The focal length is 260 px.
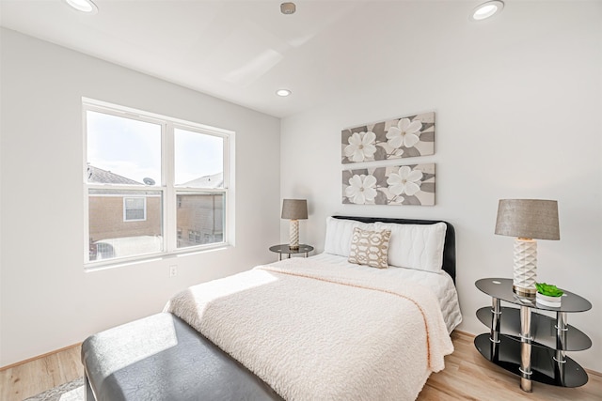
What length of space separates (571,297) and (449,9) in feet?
6.65

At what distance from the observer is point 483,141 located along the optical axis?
2293 millimetres

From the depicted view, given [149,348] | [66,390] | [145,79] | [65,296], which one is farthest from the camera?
[145,79]

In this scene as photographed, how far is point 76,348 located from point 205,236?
1.49 metres

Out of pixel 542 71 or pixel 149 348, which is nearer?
pixel 149 348

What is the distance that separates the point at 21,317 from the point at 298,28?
2970 millimetres

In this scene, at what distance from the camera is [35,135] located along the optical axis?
6.69 feet

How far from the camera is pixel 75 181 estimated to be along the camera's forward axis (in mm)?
2232

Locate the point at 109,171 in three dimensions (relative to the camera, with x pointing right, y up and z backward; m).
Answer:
(-1.82, 0.28, -2.52)

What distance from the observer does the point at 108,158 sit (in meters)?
2.51

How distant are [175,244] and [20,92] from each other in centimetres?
178

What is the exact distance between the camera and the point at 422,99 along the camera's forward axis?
2.62 m

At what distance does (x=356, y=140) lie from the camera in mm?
3070

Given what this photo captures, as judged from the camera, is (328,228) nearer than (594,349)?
No

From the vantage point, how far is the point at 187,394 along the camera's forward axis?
1.02 m

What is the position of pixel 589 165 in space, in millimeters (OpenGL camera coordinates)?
(2031, 245, -1866)

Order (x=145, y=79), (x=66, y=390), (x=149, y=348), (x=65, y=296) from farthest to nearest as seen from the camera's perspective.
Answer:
(x=145, y=79), (x=65, y=296), (x=66, y=390), (x=149, y=348)

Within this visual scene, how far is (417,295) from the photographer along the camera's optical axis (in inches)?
68.6

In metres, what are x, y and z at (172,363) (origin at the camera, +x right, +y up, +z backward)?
(-0.59, -0.75, -1.22)

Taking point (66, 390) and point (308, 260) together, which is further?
point (308, 260)

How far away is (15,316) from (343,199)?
3044mm

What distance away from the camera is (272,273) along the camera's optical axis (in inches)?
88.7

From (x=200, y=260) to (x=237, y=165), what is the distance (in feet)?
4.10
